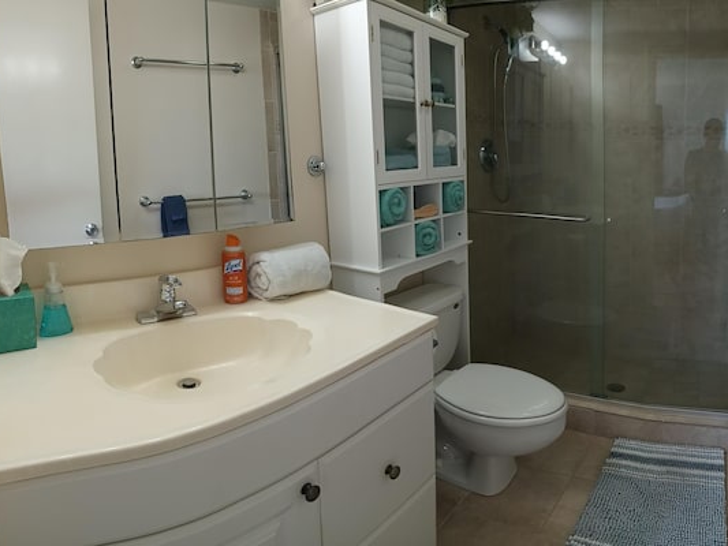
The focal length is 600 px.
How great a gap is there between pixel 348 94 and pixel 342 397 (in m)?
0.97

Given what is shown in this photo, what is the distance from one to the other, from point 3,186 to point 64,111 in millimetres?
211

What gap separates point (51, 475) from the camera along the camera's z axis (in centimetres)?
85

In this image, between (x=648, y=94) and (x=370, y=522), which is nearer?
(x=370, y=522)

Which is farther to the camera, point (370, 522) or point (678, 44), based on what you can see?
point (678, 44)

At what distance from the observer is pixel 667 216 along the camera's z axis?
9.78 ft

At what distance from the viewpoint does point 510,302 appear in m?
3.11

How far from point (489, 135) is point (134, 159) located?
1887mm

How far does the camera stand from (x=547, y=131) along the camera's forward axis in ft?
9.49

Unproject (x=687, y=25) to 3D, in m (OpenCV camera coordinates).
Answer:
(1.53, -1.17, 2.81)

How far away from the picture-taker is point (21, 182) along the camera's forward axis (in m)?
1.34

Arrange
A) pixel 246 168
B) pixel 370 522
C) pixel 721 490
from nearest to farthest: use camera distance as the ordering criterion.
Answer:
pixel 370 522, pixel 246 168, pixel 721 490

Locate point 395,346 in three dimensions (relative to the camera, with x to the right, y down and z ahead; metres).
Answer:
(0.07, 0.16, 1.35)

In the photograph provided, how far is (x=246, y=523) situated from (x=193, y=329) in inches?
23.5

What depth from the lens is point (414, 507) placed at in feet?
4.91

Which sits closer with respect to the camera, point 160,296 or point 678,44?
point 160,296

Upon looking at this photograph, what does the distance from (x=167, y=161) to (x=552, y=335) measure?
2194mm

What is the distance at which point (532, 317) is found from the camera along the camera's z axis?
311 cm

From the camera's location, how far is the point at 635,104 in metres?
2.93

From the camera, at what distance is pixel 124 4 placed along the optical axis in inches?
56.6

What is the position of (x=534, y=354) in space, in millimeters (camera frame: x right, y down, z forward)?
(868, 412, 3039)

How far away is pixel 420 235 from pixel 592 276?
1.30 meters

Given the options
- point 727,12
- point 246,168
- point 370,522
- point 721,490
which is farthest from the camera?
point 727,12
